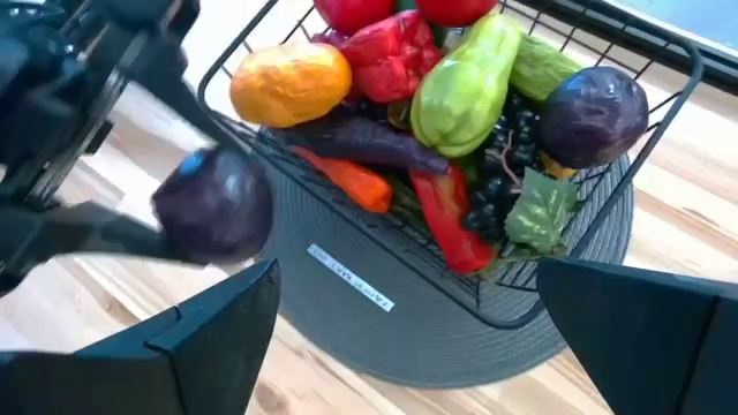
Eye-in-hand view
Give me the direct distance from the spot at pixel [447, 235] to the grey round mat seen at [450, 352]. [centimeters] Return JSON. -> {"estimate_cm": 11.4}
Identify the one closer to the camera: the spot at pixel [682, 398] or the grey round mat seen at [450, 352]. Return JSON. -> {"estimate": "spot at pixel [682, 398]"}
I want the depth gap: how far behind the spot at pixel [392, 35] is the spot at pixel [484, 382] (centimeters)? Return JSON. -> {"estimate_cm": 5.9}
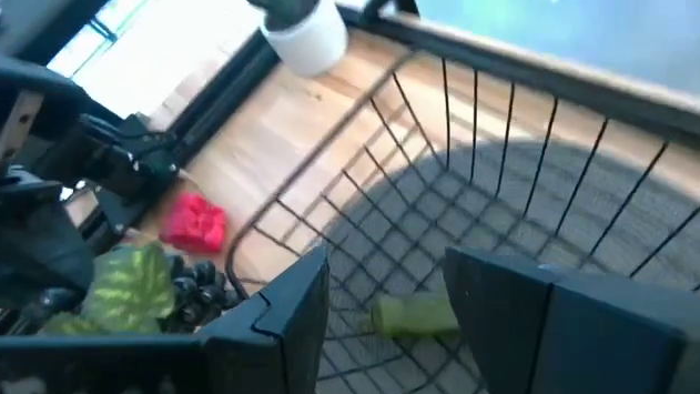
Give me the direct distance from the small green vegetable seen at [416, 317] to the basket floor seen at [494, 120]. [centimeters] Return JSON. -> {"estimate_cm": 21.4}
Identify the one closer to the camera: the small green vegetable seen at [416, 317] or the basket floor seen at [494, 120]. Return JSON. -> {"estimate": "small green vegetable"}
